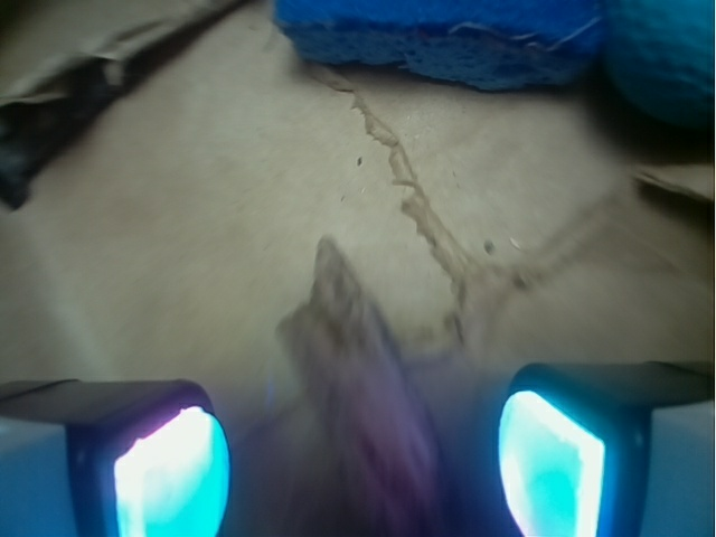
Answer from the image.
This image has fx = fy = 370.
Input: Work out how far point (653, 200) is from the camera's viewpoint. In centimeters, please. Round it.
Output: 8cm
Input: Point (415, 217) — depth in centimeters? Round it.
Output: 9cm
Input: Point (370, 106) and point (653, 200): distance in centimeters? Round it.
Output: 7cm
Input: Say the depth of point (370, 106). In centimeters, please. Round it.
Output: 9cm
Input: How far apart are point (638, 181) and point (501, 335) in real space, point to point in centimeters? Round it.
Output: 5cm
